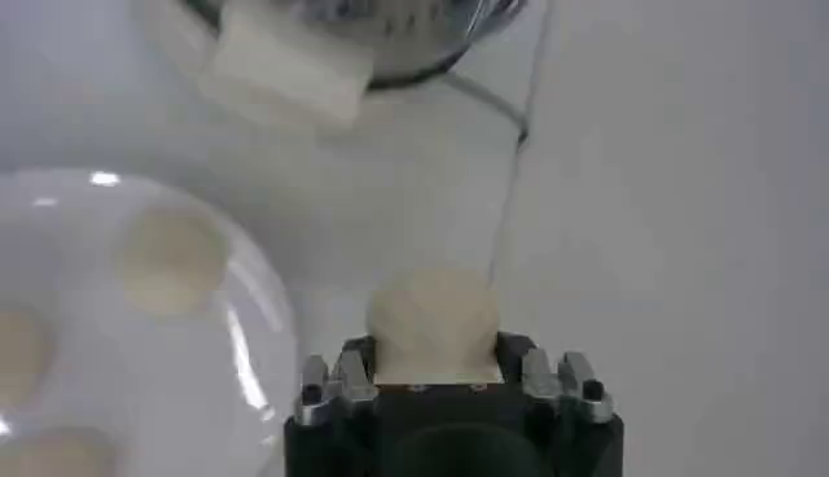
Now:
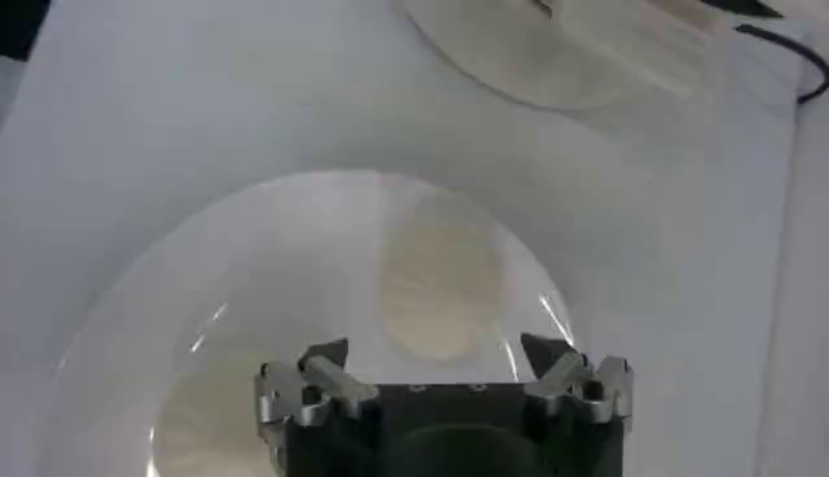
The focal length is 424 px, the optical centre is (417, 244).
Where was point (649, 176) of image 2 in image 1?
[380, 187]
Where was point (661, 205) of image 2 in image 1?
[388, 209]
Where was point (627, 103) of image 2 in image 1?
[365, 128]
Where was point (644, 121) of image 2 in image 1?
[379, 143]
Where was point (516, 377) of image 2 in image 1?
[238, 334]
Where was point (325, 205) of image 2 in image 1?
[62, 193]
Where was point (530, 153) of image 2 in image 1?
[271, 163]
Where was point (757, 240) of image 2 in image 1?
[472, 240]
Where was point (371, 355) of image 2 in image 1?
[106, 312]
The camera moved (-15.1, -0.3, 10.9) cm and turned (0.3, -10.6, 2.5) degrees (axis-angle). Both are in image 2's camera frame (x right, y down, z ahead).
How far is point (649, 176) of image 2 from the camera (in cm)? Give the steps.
Match in image 1: (380, 187)
Lens distortion: small
Without the rotation = (380, 187) rotated by (-0.3, 10.6, -2.5) degrees = (456, 189)
Disparity in x = 456 - 649 = -193 px
Pixels from centre = 456 - 417 = 39 px
Depth = (focal length * move right - pixels from centre * move ahead) / disparity = (424 * (-15.1) - 39 * 10.9) / (-193) = (-6402.4 - 425.1) / (-193) = -6827.5 / (-193) = 35.4 cm
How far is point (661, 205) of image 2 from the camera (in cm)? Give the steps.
Match in image 1: (388, 209)
Lens distortion: small
Without the rotation = (388, 209) rotated by (-0.3, 10.6, -2.5) degrees = (465, 211)
Disparity in x = 465 - 661 = -196 px
Pixels from centre = 465 - 417 = 48 px
Depth = (focal length * move right - pixels from centre * move ahead) / disparity = (424 * (-15.1) - 48 * 10.9) / (-196) = (-6402.4 - 523.2) / (-196) = -6925.6 / (-196) = 35.3 cm
